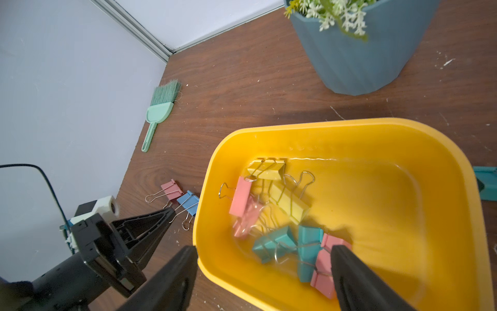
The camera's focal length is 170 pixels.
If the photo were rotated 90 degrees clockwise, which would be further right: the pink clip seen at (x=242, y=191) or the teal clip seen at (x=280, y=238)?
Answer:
the pink clip
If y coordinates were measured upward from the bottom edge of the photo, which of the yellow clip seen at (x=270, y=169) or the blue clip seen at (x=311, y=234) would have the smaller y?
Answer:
the blue clip
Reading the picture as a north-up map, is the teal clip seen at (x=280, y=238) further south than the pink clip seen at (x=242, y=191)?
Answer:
yes
